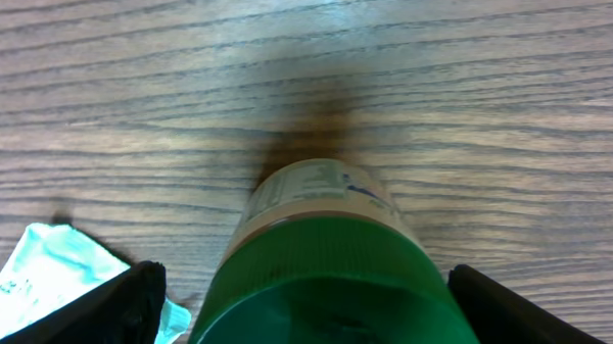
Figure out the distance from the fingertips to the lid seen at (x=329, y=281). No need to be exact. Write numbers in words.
three centimetres
